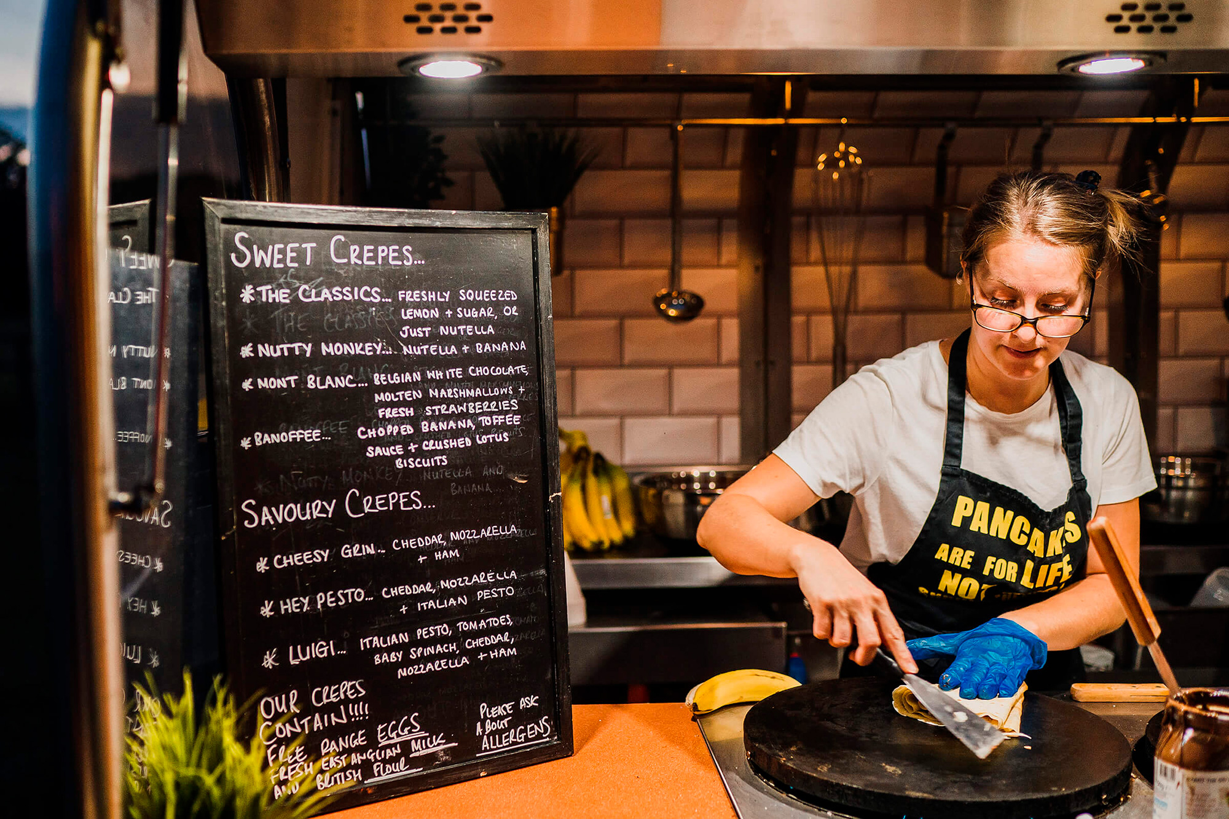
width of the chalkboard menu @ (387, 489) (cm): 33
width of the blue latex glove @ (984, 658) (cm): 8
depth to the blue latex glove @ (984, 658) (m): 1.35
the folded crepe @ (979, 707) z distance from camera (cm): 127
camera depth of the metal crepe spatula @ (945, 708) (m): 1.25
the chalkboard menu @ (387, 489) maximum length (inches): 22
